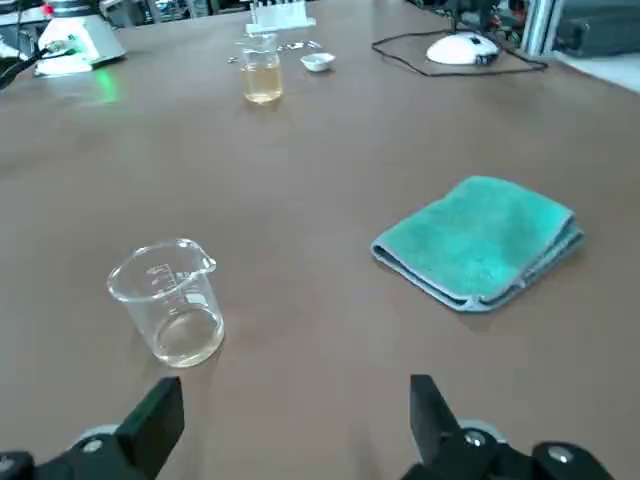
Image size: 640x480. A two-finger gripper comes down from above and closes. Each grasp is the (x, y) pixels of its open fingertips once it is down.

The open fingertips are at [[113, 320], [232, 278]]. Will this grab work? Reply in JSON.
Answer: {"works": true}

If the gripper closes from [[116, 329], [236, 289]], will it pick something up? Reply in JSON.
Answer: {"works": true}

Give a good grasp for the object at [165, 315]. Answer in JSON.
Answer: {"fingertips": [[116, 319], [227, 276]]}

